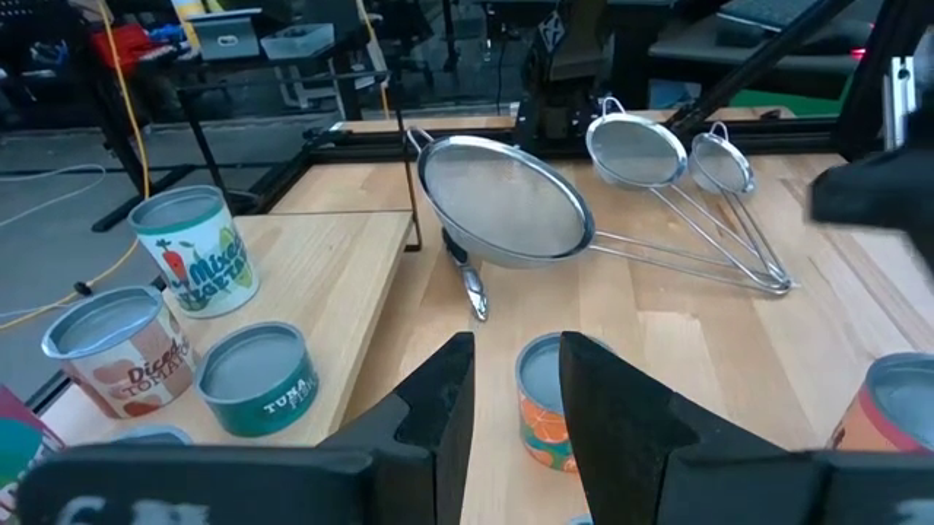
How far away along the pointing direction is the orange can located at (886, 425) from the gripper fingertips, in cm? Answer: about 7.9 centimeters
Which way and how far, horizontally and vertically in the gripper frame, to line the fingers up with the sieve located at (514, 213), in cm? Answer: 3.2 centimeters to the right, 5.5 centimeters down
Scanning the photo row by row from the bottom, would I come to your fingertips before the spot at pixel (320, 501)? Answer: no
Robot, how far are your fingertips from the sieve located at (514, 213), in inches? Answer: about 14.6 inches
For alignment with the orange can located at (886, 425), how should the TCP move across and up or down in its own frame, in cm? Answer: 17.8 centimeters to the right, 8.4 centimeters down
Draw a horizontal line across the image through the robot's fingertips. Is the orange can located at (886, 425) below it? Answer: yes
